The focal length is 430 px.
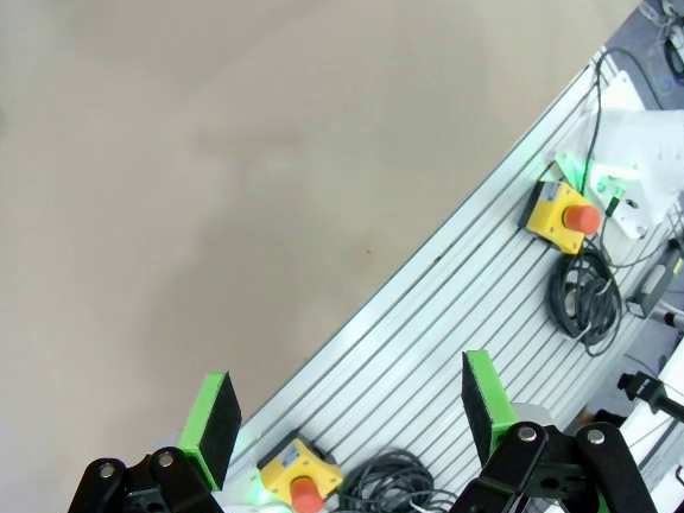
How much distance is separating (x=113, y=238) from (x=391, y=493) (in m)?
0.51

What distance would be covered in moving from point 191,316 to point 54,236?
0.13 m

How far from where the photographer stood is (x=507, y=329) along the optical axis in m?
0.59

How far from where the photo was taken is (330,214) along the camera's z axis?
1.151 ft

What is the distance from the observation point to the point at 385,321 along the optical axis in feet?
1.76

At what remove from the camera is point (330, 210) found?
350 millimetres

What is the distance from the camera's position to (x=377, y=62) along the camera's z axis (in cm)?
33.7

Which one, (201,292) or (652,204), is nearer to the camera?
(201,292)

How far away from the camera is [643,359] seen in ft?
2.41

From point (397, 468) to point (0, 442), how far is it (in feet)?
1.67

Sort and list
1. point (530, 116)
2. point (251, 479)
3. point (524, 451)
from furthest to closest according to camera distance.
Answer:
point (251, 479) → point (530, 116) → point (524, 451)

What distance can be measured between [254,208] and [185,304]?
96 mm

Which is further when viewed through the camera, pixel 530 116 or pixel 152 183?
pixel 530 116

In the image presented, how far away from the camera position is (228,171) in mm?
323

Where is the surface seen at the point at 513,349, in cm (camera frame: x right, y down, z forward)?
(25.5, 13.9, 59.8)

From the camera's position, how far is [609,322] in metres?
0.61

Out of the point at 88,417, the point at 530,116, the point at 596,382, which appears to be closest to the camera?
the point at 88,417

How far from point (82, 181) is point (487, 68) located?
36.7 cm

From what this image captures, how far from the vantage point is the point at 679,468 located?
718 millimetres

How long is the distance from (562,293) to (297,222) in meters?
0.43

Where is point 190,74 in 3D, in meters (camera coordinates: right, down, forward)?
(-0.118, -0.141, 0.301)

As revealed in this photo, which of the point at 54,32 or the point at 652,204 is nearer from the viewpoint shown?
the point at 54,32

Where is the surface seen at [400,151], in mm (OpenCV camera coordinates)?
(50, -89, 357)
